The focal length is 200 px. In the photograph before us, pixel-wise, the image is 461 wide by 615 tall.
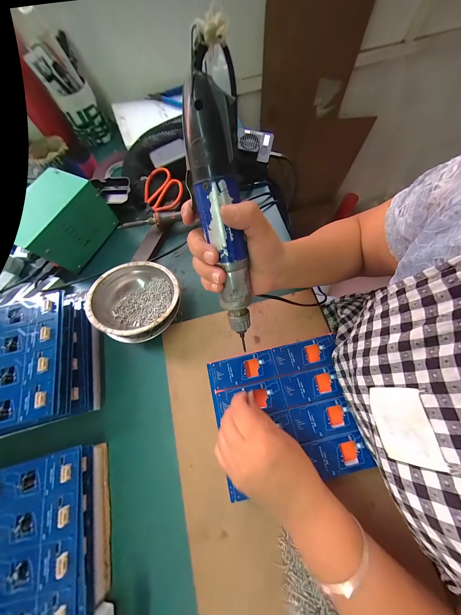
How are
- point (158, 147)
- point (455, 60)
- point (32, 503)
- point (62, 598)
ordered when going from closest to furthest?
1. point (62, 598)
2. point (32, 503)
3. point (158, 147)
4. point (455, 60)

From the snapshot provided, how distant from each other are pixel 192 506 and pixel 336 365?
0.818 ft

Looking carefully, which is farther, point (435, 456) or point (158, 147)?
point (158, 147)

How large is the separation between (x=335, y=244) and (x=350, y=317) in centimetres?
11.1

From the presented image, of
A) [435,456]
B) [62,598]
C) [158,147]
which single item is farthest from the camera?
[158,147]

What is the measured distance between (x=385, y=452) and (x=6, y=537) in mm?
414

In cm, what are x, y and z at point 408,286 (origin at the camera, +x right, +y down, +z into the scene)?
(16.4, -2.0, 18.4)

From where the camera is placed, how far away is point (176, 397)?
0.297 meters

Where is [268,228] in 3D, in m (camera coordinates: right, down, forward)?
(0.036, -0.074, 0.188)

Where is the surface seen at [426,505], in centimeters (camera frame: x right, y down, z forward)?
(14.8, 15.0, 15.0)

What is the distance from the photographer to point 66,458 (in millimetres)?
247

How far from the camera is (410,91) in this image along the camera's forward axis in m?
0.502

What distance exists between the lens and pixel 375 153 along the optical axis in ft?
2.190

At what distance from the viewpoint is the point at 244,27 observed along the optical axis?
1.174 ft

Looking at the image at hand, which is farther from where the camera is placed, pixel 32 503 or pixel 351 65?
pixel 351 65

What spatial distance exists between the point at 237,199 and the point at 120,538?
0.410 m

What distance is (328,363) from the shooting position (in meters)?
0.277

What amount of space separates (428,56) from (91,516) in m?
1.016

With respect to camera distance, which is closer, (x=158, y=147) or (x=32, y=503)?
(x=32, y=503)

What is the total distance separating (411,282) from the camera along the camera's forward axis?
0.601ft

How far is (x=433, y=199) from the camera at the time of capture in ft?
0.563

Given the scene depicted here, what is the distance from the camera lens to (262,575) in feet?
0.741

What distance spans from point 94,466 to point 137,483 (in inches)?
2.39
